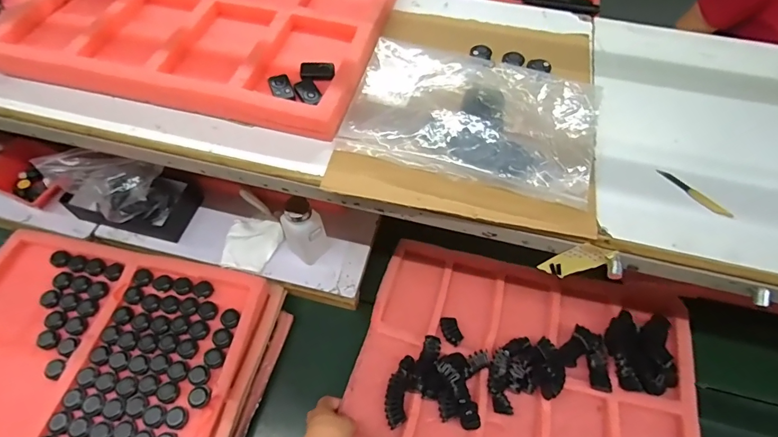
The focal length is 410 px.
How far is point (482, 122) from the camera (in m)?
0.467
